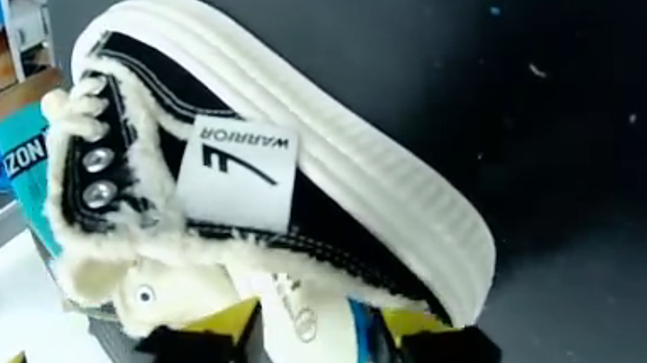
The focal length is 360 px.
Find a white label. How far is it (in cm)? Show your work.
Position in the image: (239, 171)
Opposite edges: (181, 166), (293, 180)
Size in the image = sqrt((293 - 181)^2 + (180 - 166)^2) = 113 px
True size ≈ 3.7 cm
Depth = focal length * true size / size in the image = 360 * 3.7 / 113 = 11.8 cm
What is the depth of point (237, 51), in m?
0.13
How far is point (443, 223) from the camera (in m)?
0.11
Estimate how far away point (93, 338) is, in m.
2.56
